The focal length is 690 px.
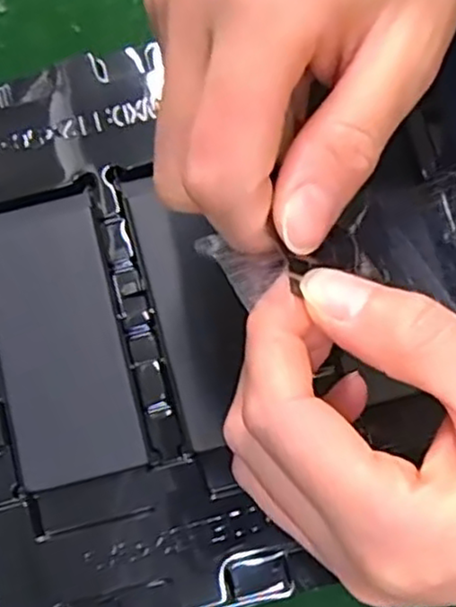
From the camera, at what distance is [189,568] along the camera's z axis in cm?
23.5

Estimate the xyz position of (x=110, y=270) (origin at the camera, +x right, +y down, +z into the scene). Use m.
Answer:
(-0.046, -0.013, 0.271)

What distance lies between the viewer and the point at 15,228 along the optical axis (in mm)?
272

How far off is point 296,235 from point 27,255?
13.8 cm

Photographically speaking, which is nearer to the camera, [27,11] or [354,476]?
[354,476]

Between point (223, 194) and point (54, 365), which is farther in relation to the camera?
point (54, 365)

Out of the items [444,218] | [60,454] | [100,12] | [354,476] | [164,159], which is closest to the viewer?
[354,476]

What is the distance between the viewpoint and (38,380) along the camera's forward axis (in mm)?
259

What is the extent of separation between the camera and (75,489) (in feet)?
0.81

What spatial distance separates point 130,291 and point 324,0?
5.46 inches

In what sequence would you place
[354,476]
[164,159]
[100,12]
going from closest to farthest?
[354,476], [164,159], [100,12]

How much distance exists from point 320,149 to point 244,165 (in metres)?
0.02

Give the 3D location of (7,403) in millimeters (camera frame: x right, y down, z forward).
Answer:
(-83, 38, 255)

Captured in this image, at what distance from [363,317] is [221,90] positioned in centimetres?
6.1

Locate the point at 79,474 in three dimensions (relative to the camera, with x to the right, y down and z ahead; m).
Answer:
(-0.055, 0.063, 0.248)

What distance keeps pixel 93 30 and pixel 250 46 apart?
0.24m

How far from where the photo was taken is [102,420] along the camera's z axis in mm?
255

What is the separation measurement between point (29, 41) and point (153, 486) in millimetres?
246

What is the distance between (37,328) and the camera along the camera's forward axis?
0.867ft

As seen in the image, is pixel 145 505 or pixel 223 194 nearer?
pixel 223 194

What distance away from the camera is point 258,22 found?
0.16 meters

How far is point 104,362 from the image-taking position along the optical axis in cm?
26.2

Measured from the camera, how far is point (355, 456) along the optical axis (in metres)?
0.16
